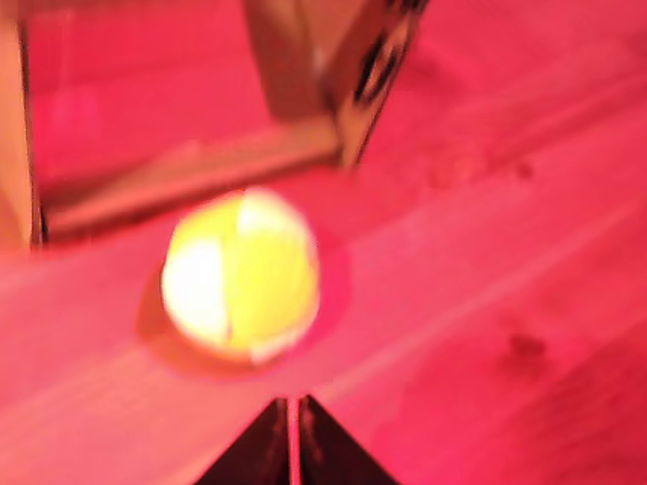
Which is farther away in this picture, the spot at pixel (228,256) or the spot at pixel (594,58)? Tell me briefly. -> The spot at pixel (594,58), by depth.
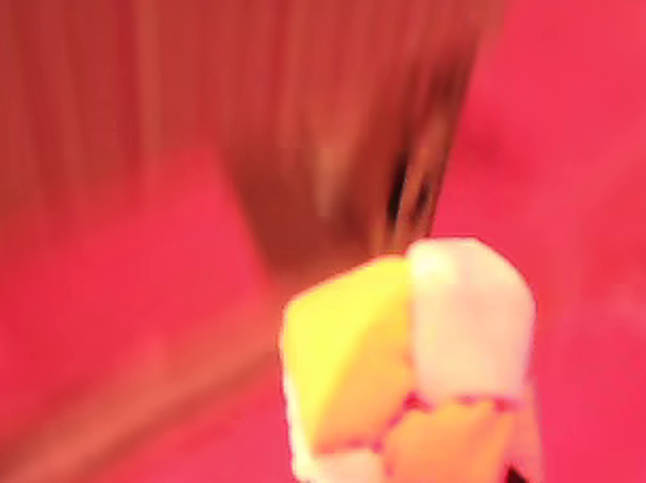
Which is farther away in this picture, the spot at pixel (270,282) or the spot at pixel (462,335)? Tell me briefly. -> The spot at pixel (270,282), by depth.
